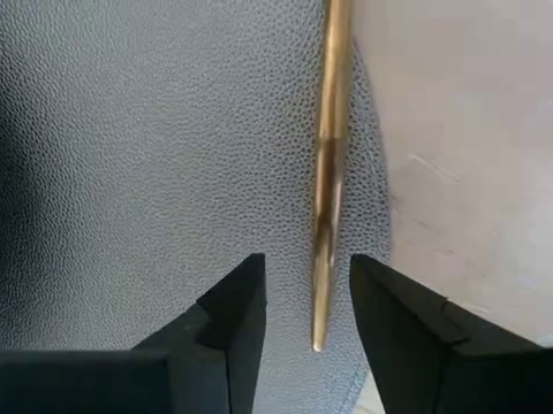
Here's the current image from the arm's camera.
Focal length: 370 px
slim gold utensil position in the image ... x=327, y=173
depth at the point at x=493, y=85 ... 10.2 cm.
